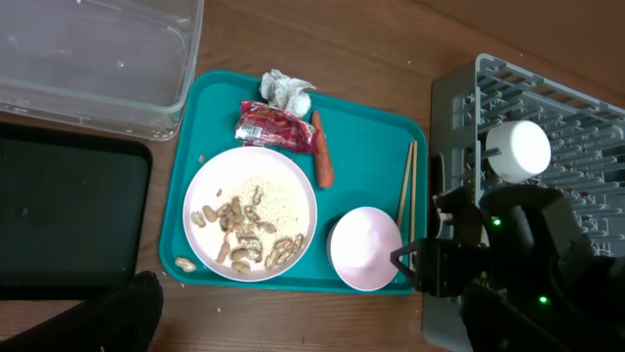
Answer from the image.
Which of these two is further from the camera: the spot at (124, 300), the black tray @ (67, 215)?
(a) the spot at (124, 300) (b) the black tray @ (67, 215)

(b) the black tray @ (67, 215)

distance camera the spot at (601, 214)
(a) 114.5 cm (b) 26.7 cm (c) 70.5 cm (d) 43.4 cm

(c) 70.5 cm

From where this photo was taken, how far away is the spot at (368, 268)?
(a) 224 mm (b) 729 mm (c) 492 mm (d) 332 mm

(c) 492 mm

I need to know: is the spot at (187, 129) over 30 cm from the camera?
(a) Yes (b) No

(a) Yes

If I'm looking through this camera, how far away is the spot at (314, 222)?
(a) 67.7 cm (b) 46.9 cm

(b) 46.9 cm

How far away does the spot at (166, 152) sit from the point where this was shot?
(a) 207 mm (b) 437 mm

(b) 437 mm

